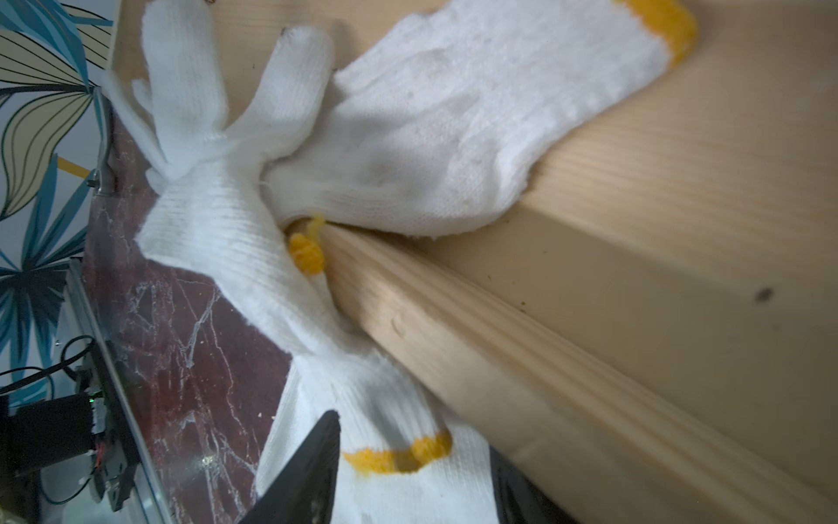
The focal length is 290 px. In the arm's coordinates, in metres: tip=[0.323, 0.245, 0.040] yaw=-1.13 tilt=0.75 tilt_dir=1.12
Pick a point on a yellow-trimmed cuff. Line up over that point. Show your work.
Yellow-trimmed cuff: at (398, 457)
Going straight down, the gripper lands at: (413, 426)
Offset right in the image ≈ -0.005 m
Offset up in the image ≈ -0.010 m
Image right, in the arm's axes = (cos(yaw), sin(yaw)) = (cos(-1.13), sin(-1.13)) = (0.427, -0.904)
Image up, in the arm's axes = (-sin(yaw), cos(yaw)) = (0.904, 0.427)
Move = offset right × image right + offset up × image up = -0.005 × (0.427, -0.904) + (-0.010) × (0.904, 0.427) = (-0.011, 0.000) m
New position = tip + move = (0.323, 0.245) + (-0.011, 0.000) = (0.312, 0.245) m
Length of the move = √((-0.011)² + 0.000²) = 0.011 m
Lined up before moving (within 0.02 m)? 0.011 < 0.02, so yes
